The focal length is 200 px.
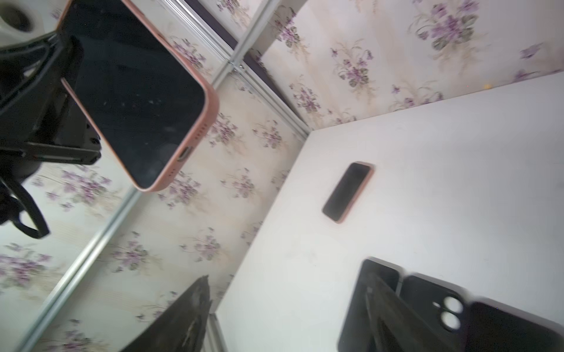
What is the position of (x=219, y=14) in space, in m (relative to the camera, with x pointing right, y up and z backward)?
(-0.212, 0.493, -0.651)

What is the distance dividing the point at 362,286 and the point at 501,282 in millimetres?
172

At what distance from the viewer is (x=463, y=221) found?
291 millimetres

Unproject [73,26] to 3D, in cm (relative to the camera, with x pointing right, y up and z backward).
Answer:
(-15.4, 10.1, -14.4)

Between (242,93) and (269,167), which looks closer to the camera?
(242,93)

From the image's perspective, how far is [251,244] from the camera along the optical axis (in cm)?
77.3

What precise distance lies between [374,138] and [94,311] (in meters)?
0.88

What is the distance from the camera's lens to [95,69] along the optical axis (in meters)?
0.14

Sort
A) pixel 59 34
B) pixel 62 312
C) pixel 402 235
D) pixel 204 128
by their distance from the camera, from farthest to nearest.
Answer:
pixel 62 312
pixel 402 235
pixel 59 34
pixel 204 128

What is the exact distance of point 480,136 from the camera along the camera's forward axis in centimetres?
33.5

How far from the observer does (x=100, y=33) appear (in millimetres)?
135

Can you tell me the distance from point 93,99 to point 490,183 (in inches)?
18.39

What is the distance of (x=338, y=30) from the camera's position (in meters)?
0.49

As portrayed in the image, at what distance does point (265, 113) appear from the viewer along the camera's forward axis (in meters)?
0.79

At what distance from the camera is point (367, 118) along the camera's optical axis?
23.35 inches

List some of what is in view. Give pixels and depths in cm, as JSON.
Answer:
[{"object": "black-screened phone", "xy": [131, 91], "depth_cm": 12.5}]

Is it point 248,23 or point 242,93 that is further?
point 242,93

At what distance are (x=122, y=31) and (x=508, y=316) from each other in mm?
425
